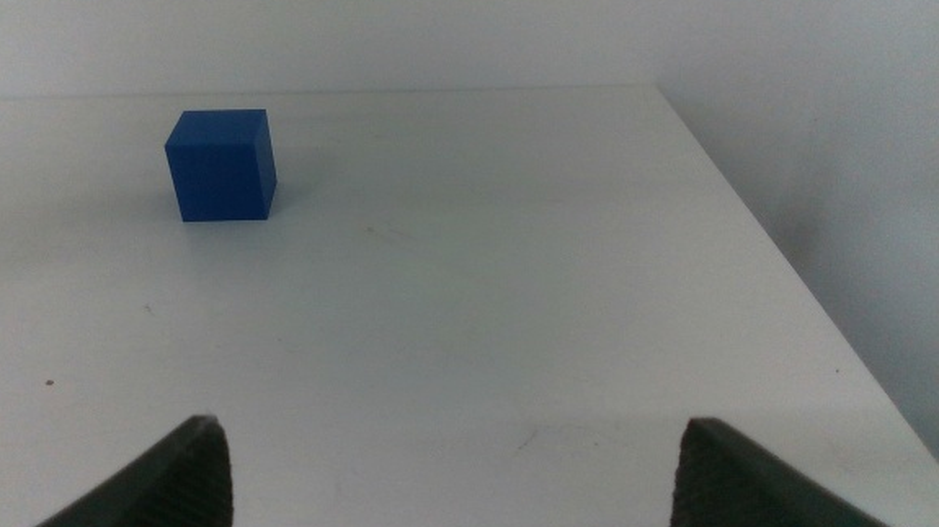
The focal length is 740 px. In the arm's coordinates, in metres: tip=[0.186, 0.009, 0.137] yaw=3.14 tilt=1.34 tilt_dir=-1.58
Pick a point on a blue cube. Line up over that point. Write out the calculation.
Blue cube: at (218, 144)
Spot straight below the gripper: below the picture
Error right in the picture ≈ -0.120 m
Error up in the picture ≈ 0.313 m
Picture right, in the arm's axes = (cos(yaw), sin(yaw)) = (cos(3.14), sin(3.14)) = (-1.000, 0.002)
Picture up, in the arm's axes = (-sin(yaw), cos(yaw)) = (-0.002, -1.000)
Move = error right * picture right + error up * picture up = -0.120 * (-1.000, 0.002) + 0.313 * (-0.002, -1.000) = (0.119, -0.313) m
Target = tip + move = (0.186, 0.009) + (0.119, -0.313) = (0.305, -0.304) m
Length of the move = sqrt(0.119^2 + (-0.313)^2) = 0.335 m
Lined up before moving (within 0.02 m)? 0.335 >= 0.02, so no
